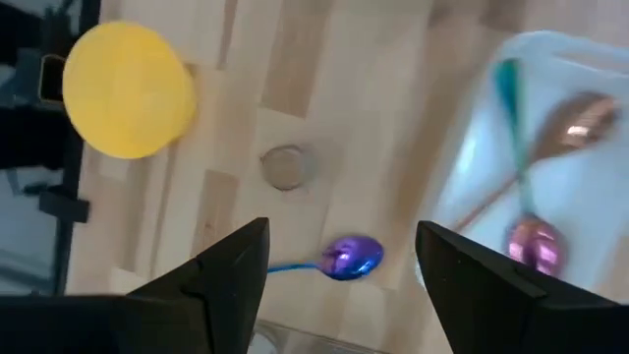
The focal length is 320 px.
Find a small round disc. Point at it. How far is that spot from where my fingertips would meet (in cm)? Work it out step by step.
Where the fingertips would meet: at (346, 233), depth: about 10.9 cm
Small round disc: at (285, 164), depth: about 26.7 cm
Forward = object depth - fingertip depth = 26.7 - 10.9 = 15.8 cm
Right of the fingertips: about -3.5 cm
Down from the fingertips: about -3.0 cm
Distance = sqrt(forward^2 + right^2 + down^2) = sqrt(15.8^2 + (-3.5)^2 + (-3.0)^2) = 16.5 cm
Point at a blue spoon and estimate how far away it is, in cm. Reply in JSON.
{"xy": [343, 258], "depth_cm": 31.4}
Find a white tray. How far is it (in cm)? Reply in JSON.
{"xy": [580, 197], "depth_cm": 28.7}
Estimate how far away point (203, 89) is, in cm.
32.3
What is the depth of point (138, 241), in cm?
35.3
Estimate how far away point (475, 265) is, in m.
0.074
